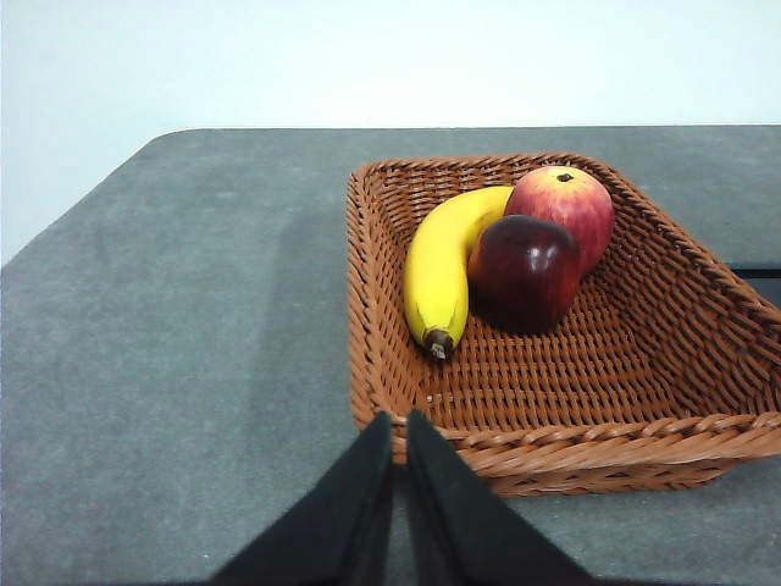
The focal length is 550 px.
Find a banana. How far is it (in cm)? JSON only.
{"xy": [442, 270], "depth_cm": 30.9}
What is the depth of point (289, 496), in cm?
24.2
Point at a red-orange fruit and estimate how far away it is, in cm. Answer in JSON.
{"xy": [564, 205], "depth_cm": 33.1}
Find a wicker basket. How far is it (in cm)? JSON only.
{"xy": [659, 368], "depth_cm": 29.4}
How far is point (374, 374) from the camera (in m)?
0.215
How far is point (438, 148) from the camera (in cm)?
64.5
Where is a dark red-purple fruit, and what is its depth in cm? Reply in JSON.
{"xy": [525, 272], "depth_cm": 29.5}
